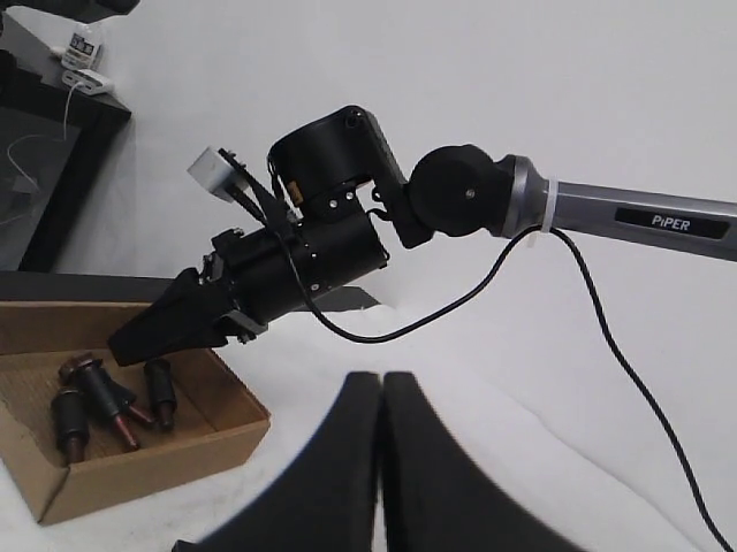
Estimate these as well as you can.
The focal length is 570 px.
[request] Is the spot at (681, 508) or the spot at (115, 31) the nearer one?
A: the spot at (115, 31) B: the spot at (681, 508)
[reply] B: the spot at (681, 508)
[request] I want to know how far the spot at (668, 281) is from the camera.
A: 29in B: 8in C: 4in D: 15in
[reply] A: 29in
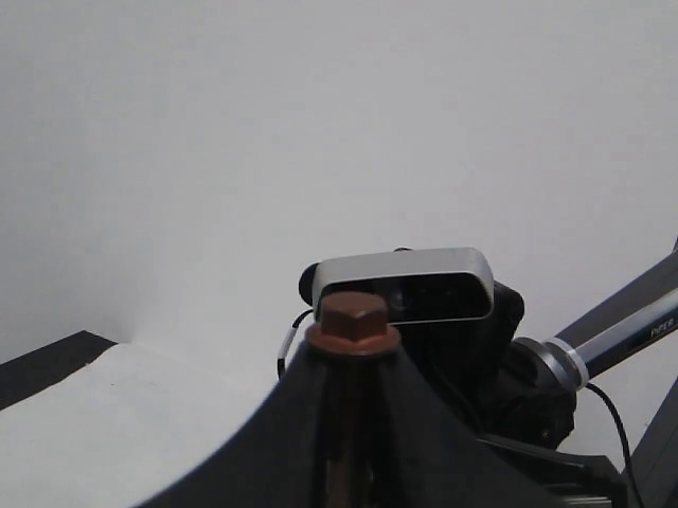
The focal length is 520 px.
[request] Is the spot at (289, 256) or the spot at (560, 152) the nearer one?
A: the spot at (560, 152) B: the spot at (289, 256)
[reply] A: the spot at (560, 152)
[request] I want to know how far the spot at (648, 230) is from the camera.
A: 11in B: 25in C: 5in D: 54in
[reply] B: 25in
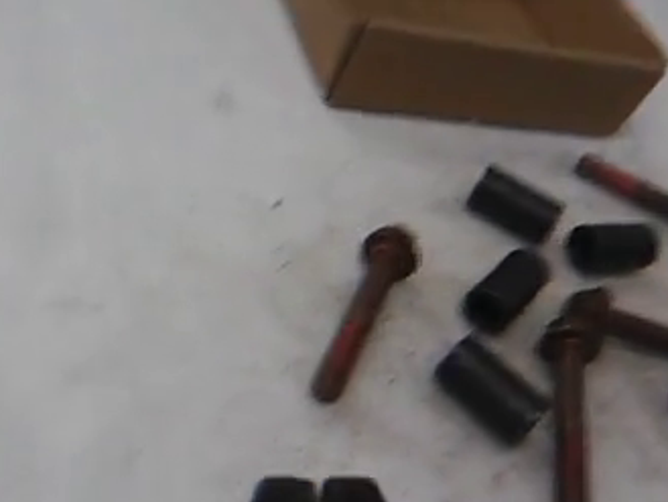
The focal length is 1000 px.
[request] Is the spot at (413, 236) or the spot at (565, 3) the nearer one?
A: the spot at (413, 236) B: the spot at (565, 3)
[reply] A: the spot at (413, 236)
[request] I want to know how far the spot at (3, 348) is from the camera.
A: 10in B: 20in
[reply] A: 10in
